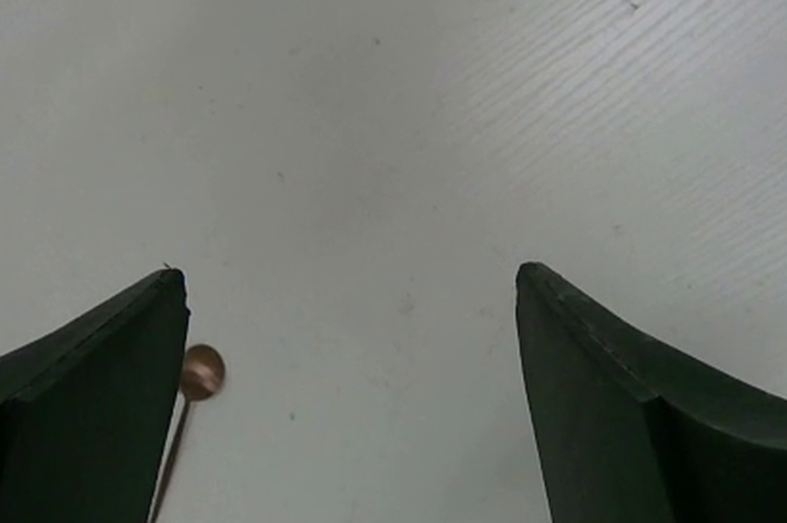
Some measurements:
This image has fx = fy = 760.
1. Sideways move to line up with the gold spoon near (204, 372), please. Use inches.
3.6 in left.
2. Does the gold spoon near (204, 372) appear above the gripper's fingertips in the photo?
No.
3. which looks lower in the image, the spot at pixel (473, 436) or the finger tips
The spot at pixel (473, 436).
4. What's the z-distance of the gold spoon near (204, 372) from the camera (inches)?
16.8 in.
